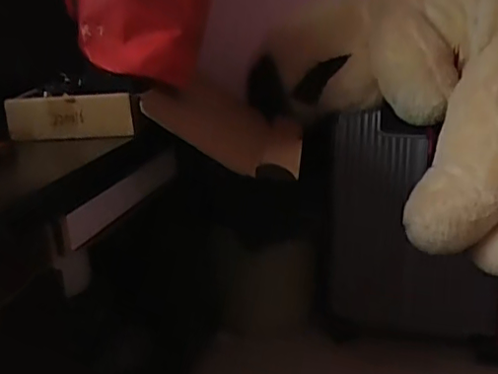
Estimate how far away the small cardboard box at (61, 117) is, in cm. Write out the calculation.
Edges: (6, 119), (133, 115)
True span ≈ 24.8 cm
Span in pixels = sqrt((133 - 6)^2 + (119 - 115)^2) = 127 px
Focal length ≈ 570 px
Depth = focal length * true span / span in pixels = 570 * 24.8 / 127 = 111.3 cm
